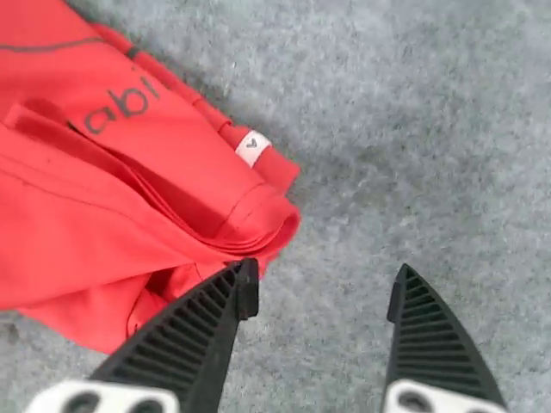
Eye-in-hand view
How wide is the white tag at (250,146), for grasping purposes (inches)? 0.5
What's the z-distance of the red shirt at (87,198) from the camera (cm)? 15.5
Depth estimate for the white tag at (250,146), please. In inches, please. 6.9
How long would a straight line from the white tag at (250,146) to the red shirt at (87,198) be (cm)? 7.1
